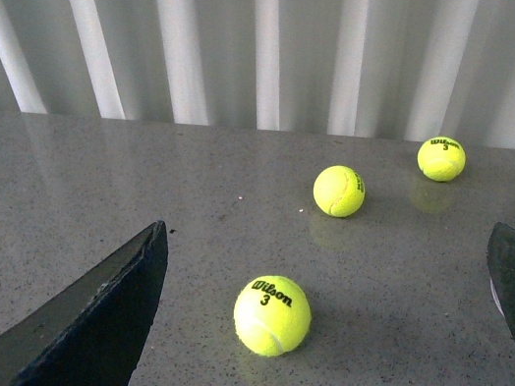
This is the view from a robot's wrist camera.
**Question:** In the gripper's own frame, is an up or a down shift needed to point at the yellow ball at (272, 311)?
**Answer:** Move the gripper down.

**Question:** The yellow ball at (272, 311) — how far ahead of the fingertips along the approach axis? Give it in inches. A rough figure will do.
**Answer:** Close to 5 inches.

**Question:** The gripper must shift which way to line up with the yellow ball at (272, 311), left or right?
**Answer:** Left for the yellow ball at (272, 311).

